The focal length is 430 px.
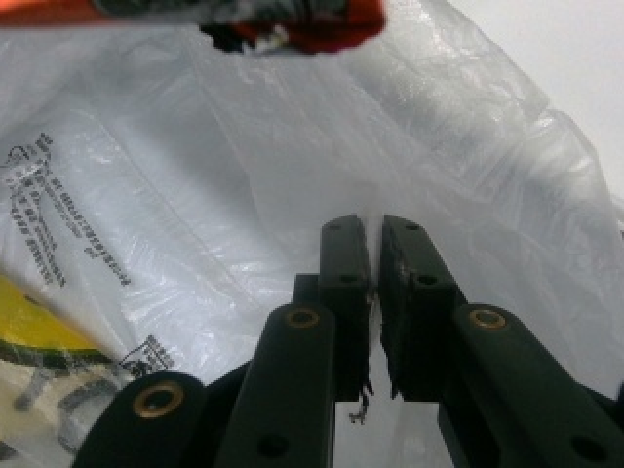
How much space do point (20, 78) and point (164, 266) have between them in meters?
0.147

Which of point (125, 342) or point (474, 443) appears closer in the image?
point (474, 443)

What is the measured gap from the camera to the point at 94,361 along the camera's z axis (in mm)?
148

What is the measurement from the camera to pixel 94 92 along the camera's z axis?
0.226m

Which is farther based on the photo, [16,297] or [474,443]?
[16,297]

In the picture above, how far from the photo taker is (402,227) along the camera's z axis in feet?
0.314

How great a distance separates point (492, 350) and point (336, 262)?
33 millimetres

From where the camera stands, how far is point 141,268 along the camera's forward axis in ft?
0.555

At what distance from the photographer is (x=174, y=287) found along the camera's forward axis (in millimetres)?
164

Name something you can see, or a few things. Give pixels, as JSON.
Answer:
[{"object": "clear plastic bag", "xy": [207, 166]}, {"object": "crisp bag", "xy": [156, 10]}]

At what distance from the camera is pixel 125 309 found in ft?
0.527

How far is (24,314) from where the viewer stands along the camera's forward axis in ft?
0.498

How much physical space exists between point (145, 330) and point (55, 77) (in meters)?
0.160

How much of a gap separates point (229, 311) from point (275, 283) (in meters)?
0.020

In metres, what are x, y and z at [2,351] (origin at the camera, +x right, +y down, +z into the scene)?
(-0.103, 0.039, 0.144)

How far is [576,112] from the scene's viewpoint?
17.9 centimetres

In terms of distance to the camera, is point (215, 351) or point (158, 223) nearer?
point (215, 351)

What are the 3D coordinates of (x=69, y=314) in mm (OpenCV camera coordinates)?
(-91, 30, 161)
